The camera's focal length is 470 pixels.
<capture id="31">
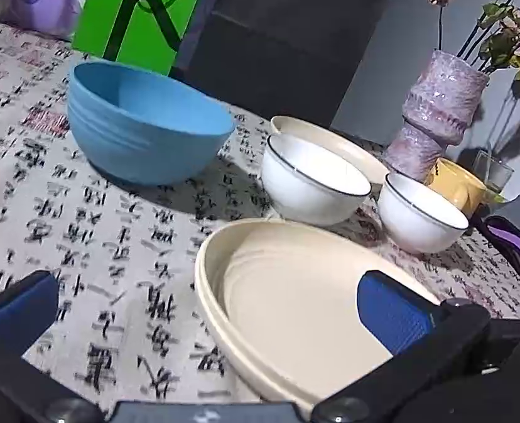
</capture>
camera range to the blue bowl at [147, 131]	32.8 centimeters
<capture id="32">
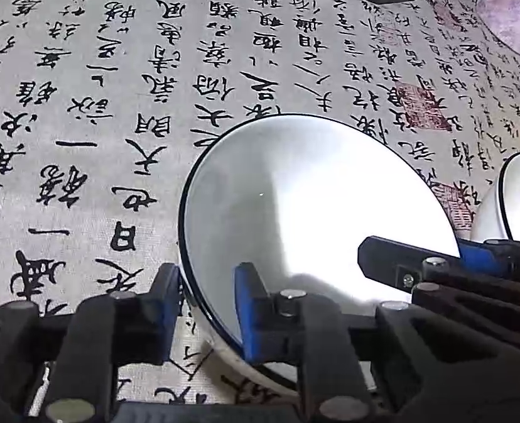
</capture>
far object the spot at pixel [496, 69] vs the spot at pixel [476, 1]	The spot at pixel [476, 1]
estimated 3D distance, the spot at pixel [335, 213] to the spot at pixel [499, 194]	8.9 centimeters
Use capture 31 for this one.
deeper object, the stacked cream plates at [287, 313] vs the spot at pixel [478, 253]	The spot at pixel [478, 253]
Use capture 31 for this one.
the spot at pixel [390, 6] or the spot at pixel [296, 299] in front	The spot at pixel [296, 299]
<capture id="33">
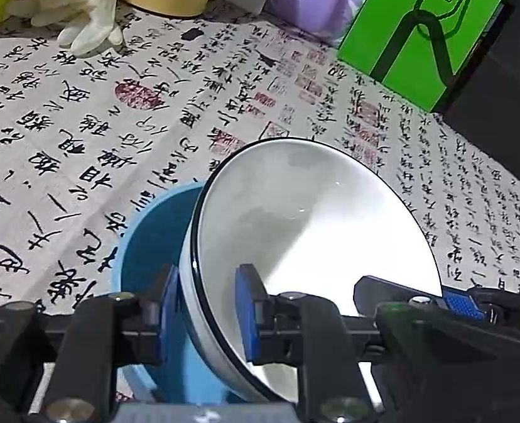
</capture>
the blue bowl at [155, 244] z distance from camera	21.7 centimeters
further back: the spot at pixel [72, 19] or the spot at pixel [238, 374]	The spot at pixel [72, 19]
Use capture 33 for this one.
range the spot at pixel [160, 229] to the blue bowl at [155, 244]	0.8 centimeters
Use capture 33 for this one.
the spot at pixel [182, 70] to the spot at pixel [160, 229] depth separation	23.8 centimeters
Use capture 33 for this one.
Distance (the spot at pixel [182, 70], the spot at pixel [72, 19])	12.6 centimeters
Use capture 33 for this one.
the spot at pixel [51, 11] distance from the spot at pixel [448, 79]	55.9 centimeters
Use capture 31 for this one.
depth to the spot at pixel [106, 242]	30.7 centimeters
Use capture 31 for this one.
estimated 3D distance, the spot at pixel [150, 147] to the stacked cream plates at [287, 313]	15.6 centimeters
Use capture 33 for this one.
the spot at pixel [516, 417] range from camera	5.7 centimeters
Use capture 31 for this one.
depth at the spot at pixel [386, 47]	190.2 centimeters
